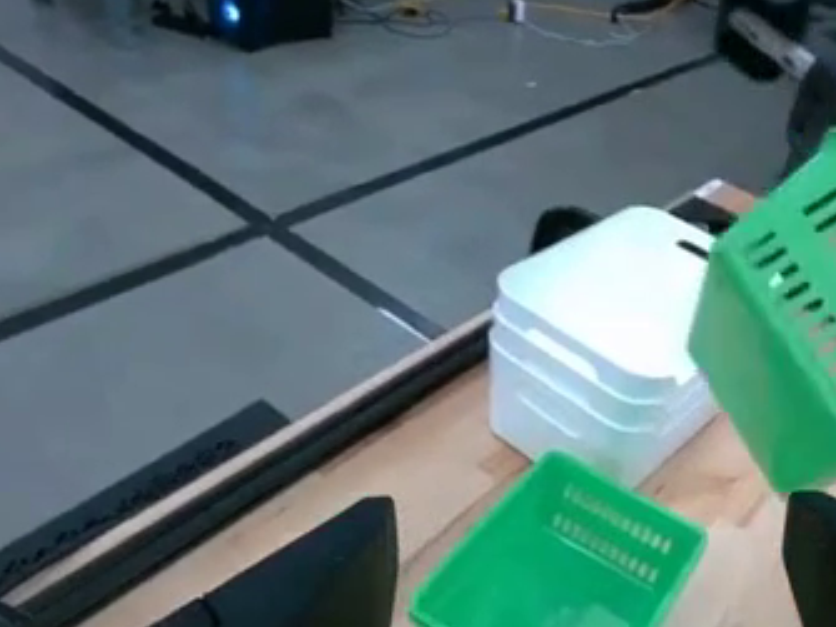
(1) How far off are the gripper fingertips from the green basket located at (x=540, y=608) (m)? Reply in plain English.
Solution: Distance from the claw tips to the green basket located at (x=540, y=608) is estimated at 0.408 m.
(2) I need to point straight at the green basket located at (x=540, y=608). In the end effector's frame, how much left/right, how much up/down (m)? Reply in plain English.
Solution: The alignment correction needed for the green basket located at (x=540, y=608) in the gripper's own frame is 0.003 m right and 0.242 m down.
